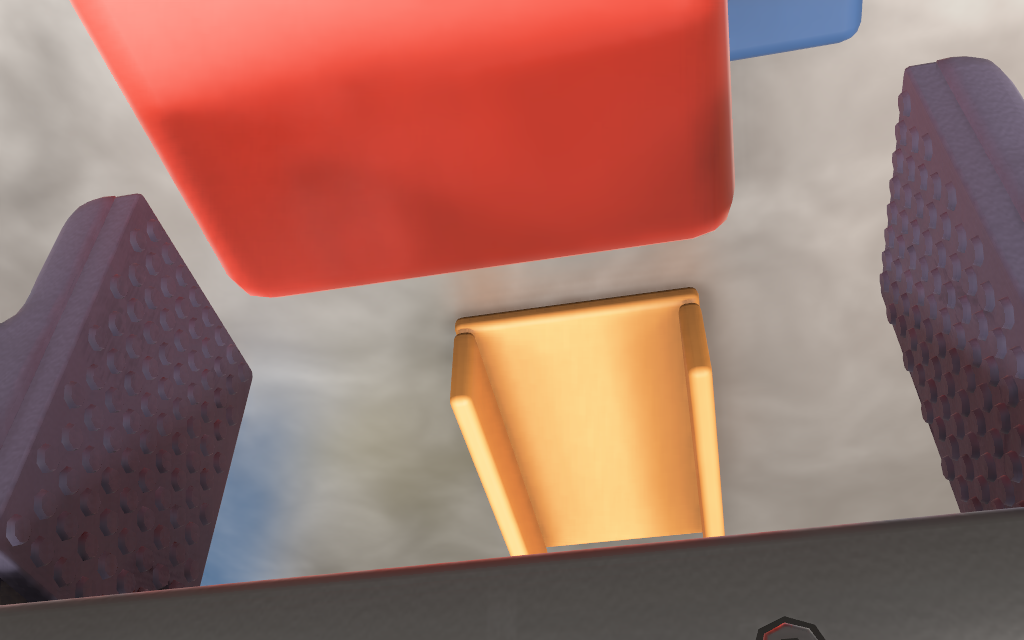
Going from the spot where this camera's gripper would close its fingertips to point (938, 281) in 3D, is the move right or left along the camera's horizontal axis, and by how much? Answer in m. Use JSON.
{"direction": "right", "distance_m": 0.046}

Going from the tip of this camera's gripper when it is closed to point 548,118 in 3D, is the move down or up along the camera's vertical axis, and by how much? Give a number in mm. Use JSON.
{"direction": "up", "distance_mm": 19}

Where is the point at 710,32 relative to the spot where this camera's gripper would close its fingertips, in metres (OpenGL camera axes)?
(0.025, 0.029, -0.001)

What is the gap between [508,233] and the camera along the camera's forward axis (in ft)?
0.511

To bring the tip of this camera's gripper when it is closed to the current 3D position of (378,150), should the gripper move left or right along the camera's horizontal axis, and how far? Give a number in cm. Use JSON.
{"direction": "left", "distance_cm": 2.2}

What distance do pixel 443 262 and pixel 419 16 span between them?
0.045 meters

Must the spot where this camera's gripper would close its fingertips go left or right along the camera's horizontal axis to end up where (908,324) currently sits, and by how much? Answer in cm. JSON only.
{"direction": "right", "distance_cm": 4.9}

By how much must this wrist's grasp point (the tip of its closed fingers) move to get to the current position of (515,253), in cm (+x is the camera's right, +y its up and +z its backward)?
(-0.2, 0.1, -2.9)

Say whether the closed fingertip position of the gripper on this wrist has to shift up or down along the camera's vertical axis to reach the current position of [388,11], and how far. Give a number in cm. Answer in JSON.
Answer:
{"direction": "up", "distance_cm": 3.1}

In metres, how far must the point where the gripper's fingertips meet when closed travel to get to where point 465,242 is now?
0.028

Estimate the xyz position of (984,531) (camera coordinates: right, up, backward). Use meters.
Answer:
(0.031, -0.014, -0.063)

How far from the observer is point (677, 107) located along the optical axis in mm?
138

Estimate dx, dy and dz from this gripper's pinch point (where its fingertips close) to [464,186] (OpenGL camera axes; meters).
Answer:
(-0.010, 0.010, -0.018)

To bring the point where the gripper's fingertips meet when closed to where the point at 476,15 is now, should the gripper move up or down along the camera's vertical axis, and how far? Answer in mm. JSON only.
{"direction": "up", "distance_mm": 30}

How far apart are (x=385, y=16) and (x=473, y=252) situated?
0.144 ft

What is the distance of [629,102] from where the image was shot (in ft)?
0.451

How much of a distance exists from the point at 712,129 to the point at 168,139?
0.267 feet

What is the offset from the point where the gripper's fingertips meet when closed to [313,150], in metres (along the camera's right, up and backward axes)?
(-0.032, 0.015, -0.013)

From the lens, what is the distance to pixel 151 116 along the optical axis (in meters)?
0.141

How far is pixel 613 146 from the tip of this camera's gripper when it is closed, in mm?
24
